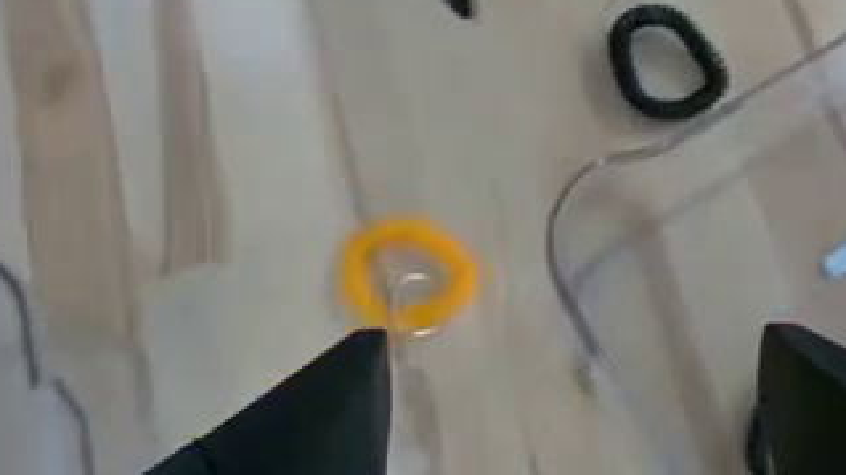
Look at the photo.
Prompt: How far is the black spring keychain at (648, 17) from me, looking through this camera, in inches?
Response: About 15.2 in.

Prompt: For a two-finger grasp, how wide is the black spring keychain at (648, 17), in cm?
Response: Maybe 5.5 cm.

